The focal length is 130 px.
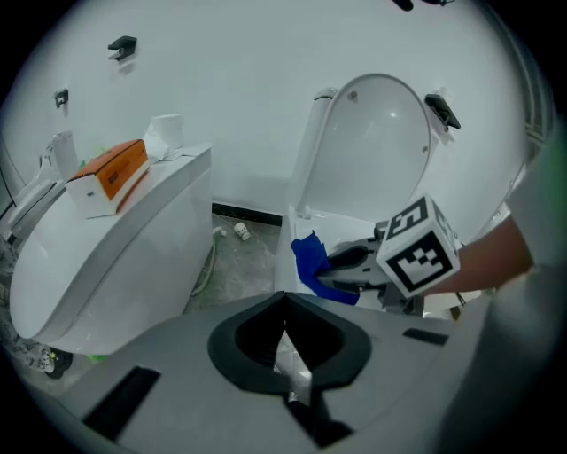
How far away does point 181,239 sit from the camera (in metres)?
0.339

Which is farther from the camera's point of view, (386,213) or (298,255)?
(386,213)

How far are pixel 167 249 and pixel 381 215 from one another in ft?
2.067

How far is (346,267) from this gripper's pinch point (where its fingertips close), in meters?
0.115

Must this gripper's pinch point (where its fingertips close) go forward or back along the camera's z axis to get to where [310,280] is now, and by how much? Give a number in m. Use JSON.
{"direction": "forward", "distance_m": 0.103}

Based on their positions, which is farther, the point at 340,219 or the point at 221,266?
the point at 221,266

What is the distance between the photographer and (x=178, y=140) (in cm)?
30.8

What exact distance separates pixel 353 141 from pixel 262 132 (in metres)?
0.460

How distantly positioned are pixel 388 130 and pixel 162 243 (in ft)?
1.980

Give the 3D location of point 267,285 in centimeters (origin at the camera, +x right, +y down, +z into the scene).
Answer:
(-7.4, 27.2, 59.8)

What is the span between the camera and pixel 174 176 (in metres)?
0.246

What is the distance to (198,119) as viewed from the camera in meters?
0.475

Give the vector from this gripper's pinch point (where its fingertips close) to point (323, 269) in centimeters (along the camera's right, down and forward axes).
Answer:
(5.9, 1.5, 9.9)

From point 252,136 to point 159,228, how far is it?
548 millimetres

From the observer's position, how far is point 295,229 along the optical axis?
0.314 metres

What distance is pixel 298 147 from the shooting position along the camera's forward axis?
58.1 cm

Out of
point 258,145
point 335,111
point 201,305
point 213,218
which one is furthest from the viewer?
point 213,218

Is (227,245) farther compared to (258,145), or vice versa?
(227,245)

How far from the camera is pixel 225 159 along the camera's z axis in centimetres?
61.9

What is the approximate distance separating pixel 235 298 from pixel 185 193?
0.456 meters

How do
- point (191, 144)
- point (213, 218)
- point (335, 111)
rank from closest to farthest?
point (335, 111)
point (191, 144)
point (213, 218)

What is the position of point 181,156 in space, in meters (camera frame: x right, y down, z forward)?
(-0.280, -0.196, 0.291)

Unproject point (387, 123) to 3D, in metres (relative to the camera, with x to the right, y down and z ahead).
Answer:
(0.246, -0.244, 0.218)

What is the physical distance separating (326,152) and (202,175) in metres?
0.370

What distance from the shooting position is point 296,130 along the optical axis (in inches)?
20.90

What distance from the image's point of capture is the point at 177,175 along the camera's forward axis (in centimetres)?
25.5

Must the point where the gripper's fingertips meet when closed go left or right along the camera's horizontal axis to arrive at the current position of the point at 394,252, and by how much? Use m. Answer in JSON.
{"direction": "right", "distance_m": 0.095}
